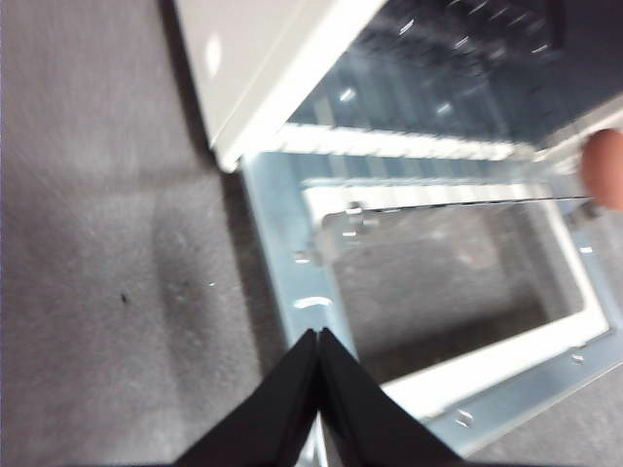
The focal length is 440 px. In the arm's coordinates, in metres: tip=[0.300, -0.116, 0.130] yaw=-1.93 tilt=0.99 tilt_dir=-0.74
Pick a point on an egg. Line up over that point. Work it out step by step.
Egg: at (602, 153)
Spot straight below the gripper: (210, 402)
Gap right in the picture ≈ 0.221 m
Gap up in the picture ≈ 0.162 m
Picture right, in the arm's axes = (cos(yaw), sin(yaw)) = (cos(-1.93), sin(-1.93)) = (-0.352, -0.936)
Picture up, in the arm's axes = (-sin(yaw), cos(yaw)) = (0.936, -0.352)
Move = gap right × picture right + gap up × picture up = 0.221 × (-0.352, -0.936) + 0.162 × (0.936, -0.352) = (0.074, -0.264) m
Goal = tip + move = (0.300, -0.116) + (0.074, -0.264) = (0.374, -0.380) m
Distance to move = √(0.074² + (-0.264)²) = 0.274 m
Lined up before moving (within 0.02 m)? 0.274 ≥ 0.02, so no
